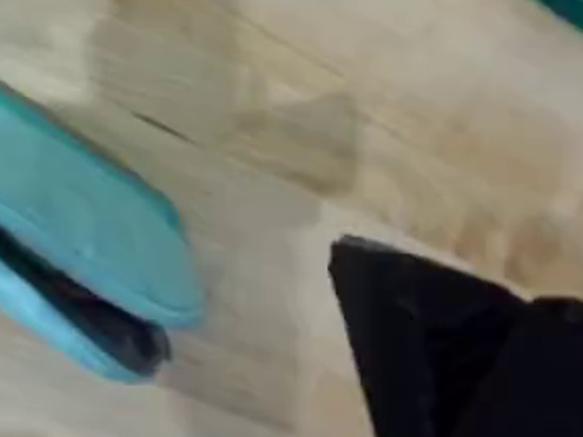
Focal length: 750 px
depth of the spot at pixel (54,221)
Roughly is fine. 29 cm or so.
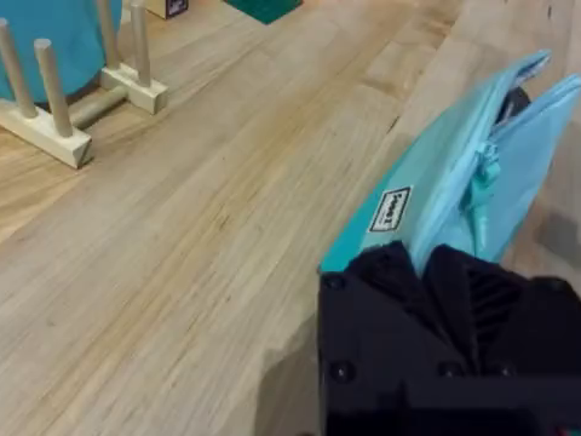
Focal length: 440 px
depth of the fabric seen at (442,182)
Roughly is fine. 20 cm or so.
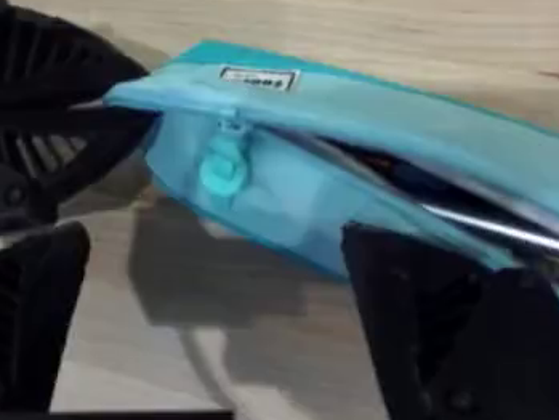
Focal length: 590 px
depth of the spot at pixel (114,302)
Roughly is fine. 30 cm or so.
